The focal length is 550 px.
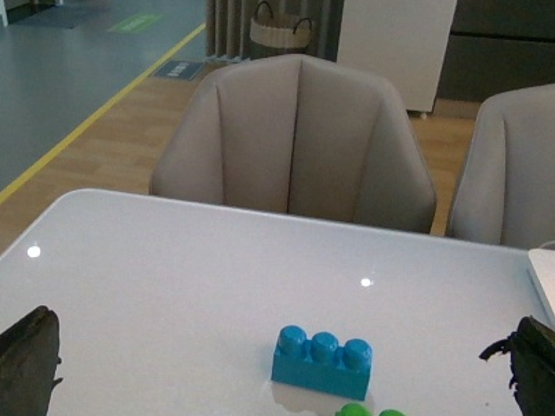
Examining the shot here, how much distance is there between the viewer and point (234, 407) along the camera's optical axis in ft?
1.76

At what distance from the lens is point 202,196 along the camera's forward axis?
94.3cm

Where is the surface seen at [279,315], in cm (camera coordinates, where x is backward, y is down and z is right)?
(-66.0, 12.9, 0.1)

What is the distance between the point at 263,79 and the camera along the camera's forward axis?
35.01 inches

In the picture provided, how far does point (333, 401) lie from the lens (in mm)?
552

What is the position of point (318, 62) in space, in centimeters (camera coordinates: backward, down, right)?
(-89.6, -23.2, 6.4)

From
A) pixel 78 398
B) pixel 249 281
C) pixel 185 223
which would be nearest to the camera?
pixel 78 398

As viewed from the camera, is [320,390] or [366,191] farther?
[366,191]

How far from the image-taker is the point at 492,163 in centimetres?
88.6

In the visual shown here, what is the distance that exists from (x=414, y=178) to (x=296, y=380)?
435 millimetres

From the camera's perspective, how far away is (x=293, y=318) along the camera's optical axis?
65.7 centimetres

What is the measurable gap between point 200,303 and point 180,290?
0.04m

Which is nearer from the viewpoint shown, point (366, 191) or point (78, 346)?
point (78, 346)

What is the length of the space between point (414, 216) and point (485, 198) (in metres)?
0.11

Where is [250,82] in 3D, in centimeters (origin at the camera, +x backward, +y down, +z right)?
(-89.0, -20.2, -4.5)

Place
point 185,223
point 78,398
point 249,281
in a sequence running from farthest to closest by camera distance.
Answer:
point 185,223, point 249,281, point 78,398

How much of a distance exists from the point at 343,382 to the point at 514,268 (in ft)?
1.21

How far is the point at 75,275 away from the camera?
0.70 metres

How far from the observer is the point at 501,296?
0.74 meters

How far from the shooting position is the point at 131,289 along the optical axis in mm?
683

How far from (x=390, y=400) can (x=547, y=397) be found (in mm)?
501

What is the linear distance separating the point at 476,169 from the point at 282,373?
506 millimetres

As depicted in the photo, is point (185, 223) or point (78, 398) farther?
point (185, 223)
